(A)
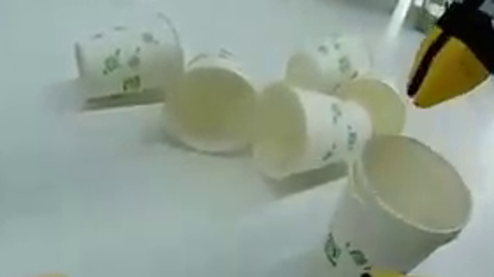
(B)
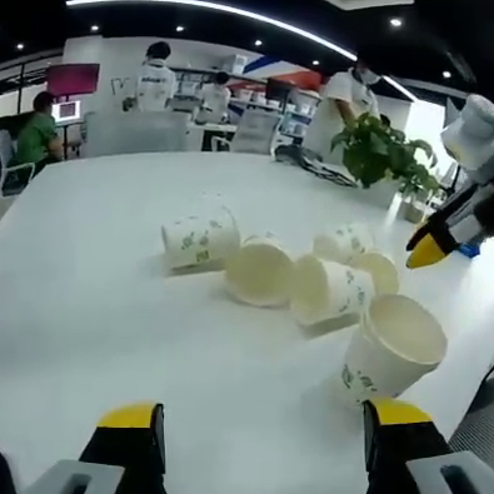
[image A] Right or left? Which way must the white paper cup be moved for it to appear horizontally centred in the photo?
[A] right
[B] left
[A]
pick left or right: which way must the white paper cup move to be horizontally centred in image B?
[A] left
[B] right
[A]
